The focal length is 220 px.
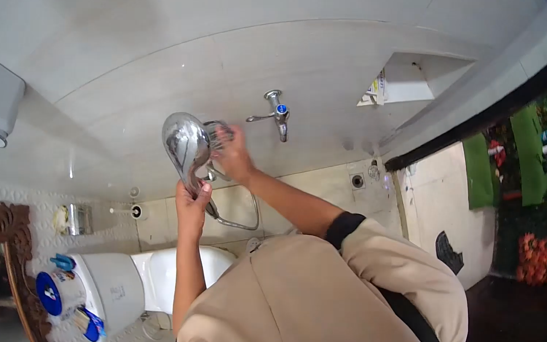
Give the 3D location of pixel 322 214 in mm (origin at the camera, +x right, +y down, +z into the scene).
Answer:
(90, 78, 392)

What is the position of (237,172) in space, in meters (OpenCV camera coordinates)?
(-0.076, 0.003, 0.471)

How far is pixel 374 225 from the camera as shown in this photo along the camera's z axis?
0.298 meters

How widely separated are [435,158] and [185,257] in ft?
5.831

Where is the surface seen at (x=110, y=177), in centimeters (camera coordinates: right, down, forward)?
(-97.0, 3.9, 107.7)

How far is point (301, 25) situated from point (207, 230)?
132.1 cm

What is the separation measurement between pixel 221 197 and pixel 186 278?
1.080 meters

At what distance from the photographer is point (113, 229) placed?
3.541 ft

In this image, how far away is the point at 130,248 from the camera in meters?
1.226

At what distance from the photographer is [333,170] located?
1436 mm

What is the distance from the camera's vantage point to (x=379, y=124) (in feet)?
4.649

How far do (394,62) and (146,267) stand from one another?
1.391 metres

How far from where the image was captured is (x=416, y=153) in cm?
113.1

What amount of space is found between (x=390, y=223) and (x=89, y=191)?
1.870 m

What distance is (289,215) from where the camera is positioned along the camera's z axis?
16.63 inches

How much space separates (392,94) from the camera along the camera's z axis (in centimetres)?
56.2

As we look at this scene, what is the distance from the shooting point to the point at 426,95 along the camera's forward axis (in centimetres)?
54.7

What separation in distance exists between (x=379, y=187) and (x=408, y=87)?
1006 millimetres
